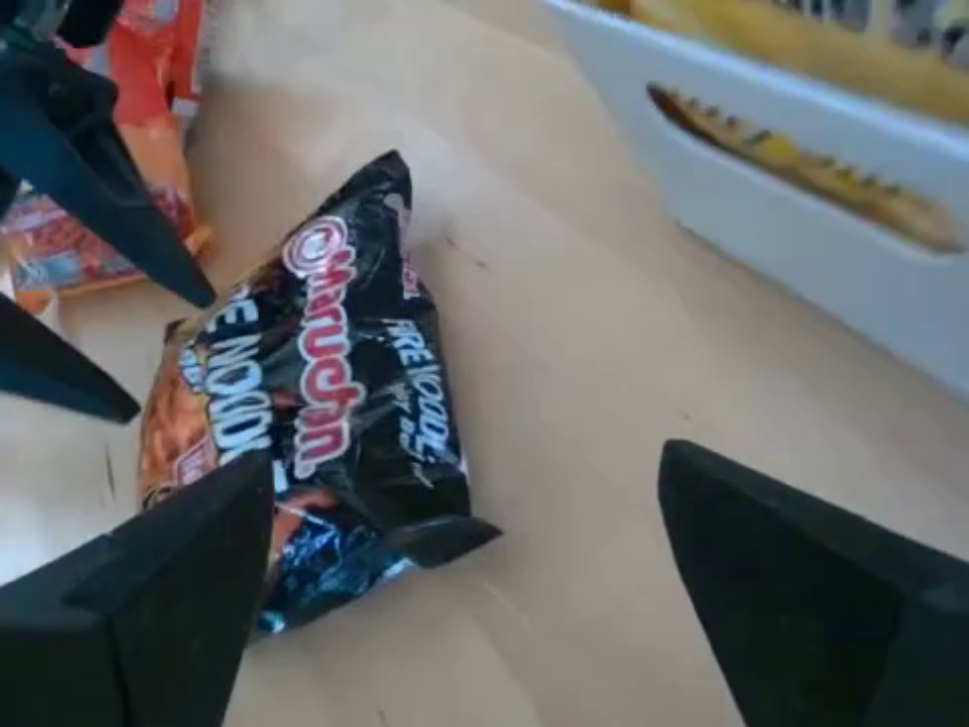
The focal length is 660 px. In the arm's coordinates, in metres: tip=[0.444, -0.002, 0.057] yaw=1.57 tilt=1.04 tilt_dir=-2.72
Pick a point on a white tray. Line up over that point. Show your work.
White tray: at (953, 312)
Where the gripper would land: (598, 557)
Gap right in the image ≈ 0.074 m
Gap up in the image ≈ 0.021 m
Image right, in the arm's axes = (cos(yaw), sin(yaw)) = (cos(1.57), sin(1.57)) = (0.001, 1.000)
Image up, in the arm's axes = (-sin(yaw), cos(yaw)) = (-1.000, 0.001)
Move = gap right × image right + gap up × image up = 0.074 × (0.001, 1.000) + 0.021 × (-1.000, 0.001) = (-0.021, 0.074) m
New position = tip + move = (0.444, -0.002) + (-0.021, 0.074) = (0.423, 0.072) m
Length of the move = √((-0.021)² + 0.074²) = 0.077 m
Lined up to begin with (within 0.02 m)? 0.077 ≥ 0.02, so no
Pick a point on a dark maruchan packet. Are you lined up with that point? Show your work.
Dark maruchan packet: at (303, 376)
Where the gripper would land: (598, 557)
Gap right in the image ≈ -0.062 m
Gap up in the image ≈ 0.051 m
Image right, in the arm's axes = (cos(yaw), sin(yaw)) = (cos(1.57), sin(1.57)) = (0.001, 1.000)
Image up, in the arm's axes = (-sin(yaw), cos(yaw)) = (-1.000, 0.001)
Move = gap right × image right + gap up × image up = -0.062 × (0.001, 1.000) + 0.051 × (-1.000, 0.001) = (-0.051, -0.062) m
New position = tip + move = (0.444, -0.002) + (-0.051, -0.062) = (0.393, -0.064) m
Length of the move = √((-0.051)² + (-0.062)²) = 0.080 m
Lined up (within 0.02 m)? 0.080 ≥ 0.02, so no
